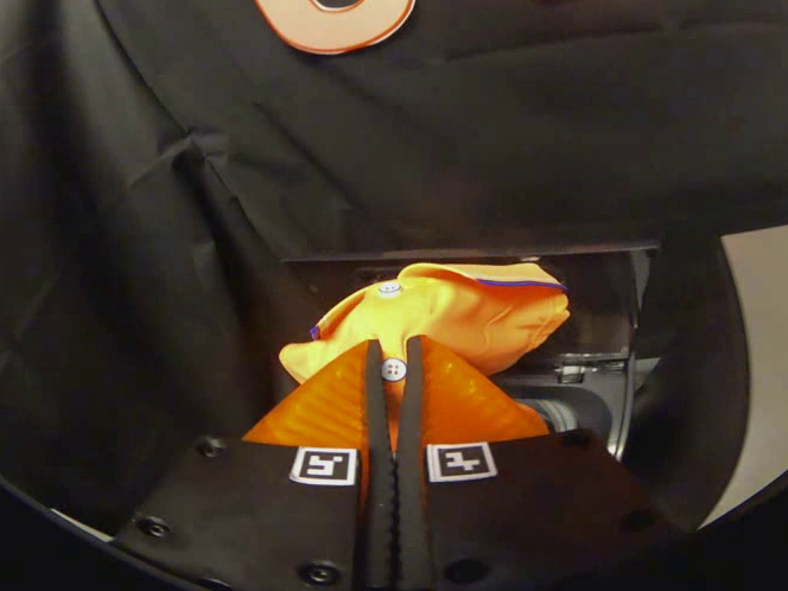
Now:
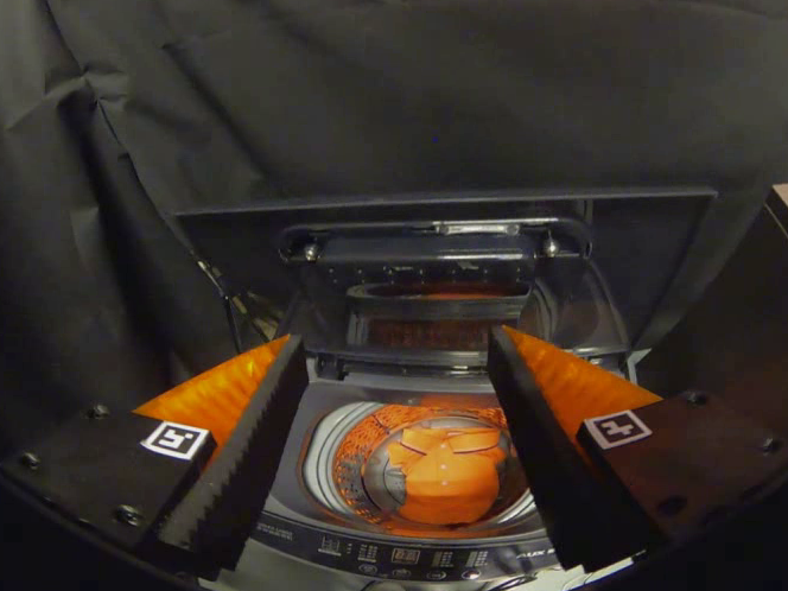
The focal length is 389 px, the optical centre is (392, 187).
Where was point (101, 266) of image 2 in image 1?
[219, 289]
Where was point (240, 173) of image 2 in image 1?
[334, 205]
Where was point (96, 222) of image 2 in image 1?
[213, 253]
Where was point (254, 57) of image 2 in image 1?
[333, 114]
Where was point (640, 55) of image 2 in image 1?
[659, 84]
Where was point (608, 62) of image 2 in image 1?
[630, 95]
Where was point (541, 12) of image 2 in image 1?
[564, 60]
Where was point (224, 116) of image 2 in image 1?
[316, 161]
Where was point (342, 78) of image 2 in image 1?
[409, 128]
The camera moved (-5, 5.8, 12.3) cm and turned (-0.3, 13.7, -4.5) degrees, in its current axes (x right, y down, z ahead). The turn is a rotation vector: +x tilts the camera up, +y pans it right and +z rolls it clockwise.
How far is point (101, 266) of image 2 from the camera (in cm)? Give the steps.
In image 1: (219, 289)
Lens distortion: too large to triangulate
Depth by eye ≈ 58.2 cm
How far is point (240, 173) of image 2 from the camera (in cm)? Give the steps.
In image 1: (334, 205)
Lens distortion: too large to triangulate
Depth by eye ≈ 73.6 cm
